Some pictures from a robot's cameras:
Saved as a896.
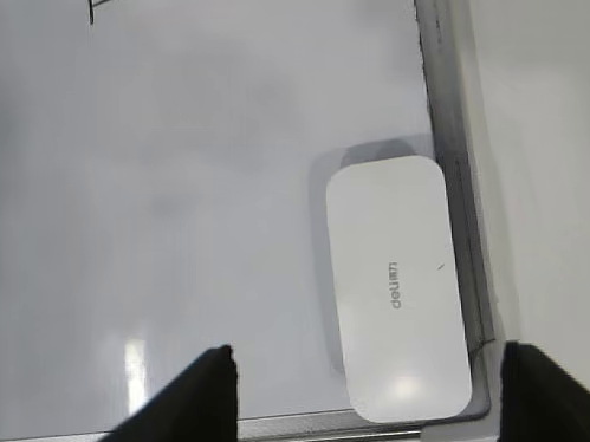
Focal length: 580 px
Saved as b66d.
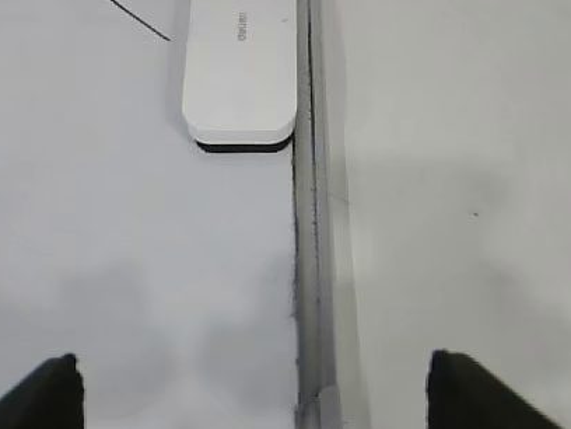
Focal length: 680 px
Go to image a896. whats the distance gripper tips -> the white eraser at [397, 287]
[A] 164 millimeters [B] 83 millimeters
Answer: A
